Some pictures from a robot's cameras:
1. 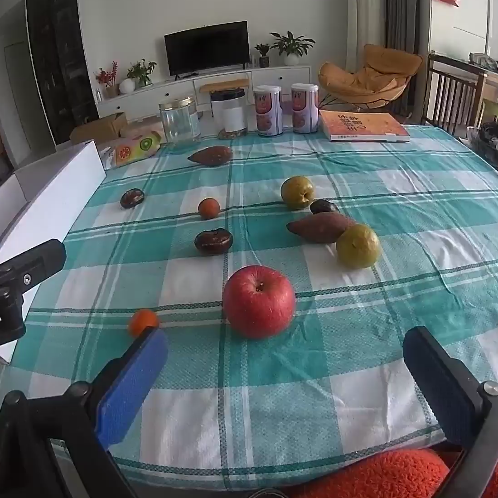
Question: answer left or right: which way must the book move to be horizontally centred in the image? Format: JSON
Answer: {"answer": "left"}

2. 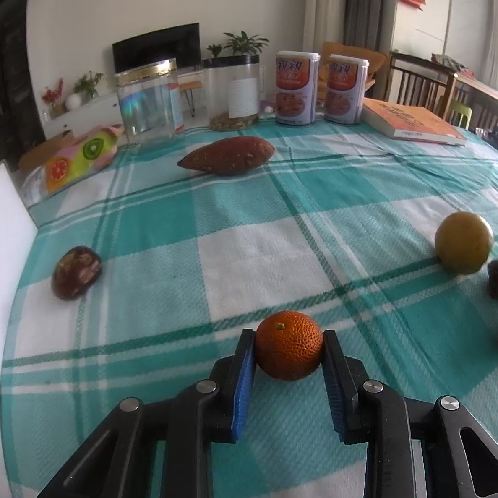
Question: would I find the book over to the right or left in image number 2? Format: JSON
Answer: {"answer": "right"}

